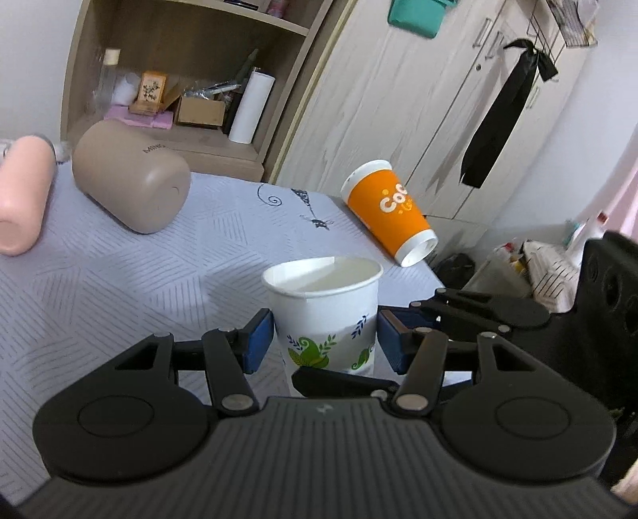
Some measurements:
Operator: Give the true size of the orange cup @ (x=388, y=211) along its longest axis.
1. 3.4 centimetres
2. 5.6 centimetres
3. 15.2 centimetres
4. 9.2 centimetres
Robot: 3.
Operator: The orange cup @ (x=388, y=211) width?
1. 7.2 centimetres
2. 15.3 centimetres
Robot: 1.
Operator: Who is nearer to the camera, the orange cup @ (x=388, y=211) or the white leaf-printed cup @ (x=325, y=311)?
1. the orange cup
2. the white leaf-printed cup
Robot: 2.
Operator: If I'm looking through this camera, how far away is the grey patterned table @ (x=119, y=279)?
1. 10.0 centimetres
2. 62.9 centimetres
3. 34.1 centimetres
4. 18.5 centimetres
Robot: 4.
